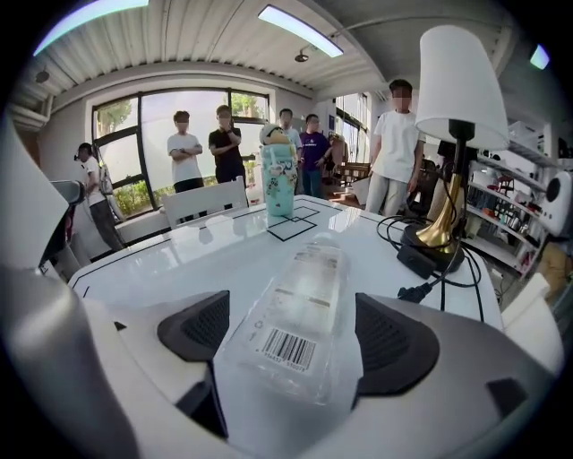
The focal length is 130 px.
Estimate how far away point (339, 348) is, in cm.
10.4
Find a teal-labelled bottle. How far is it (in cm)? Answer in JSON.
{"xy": [279, 158], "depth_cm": 27.2}
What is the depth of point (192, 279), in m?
0.184
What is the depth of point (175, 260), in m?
0.218
